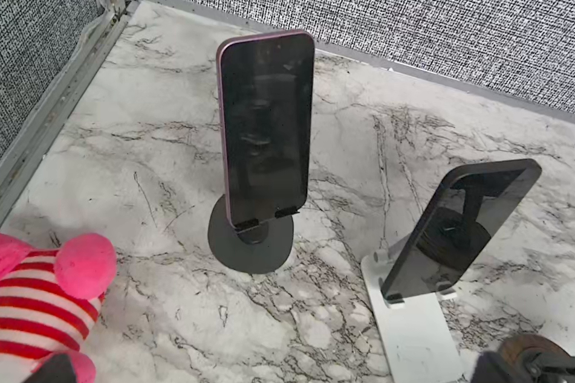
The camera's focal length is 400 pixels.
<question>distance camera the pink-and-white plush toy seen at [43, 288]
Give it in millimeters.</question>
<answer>274 millimeters</answer>
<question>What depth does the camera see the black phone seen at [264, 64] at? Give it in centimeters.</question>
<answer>27.5 centimeters</answer>
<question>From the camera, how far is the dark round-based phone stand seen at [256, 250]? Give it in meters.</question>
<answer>0.384 meters</answer>
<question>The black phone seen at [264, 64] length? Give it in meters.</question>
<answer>0.147 meters</answer>
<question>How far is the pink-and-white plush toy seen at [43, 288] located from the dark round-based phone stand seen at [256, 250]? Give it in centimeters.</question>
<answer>17.9 centimeters</answer>
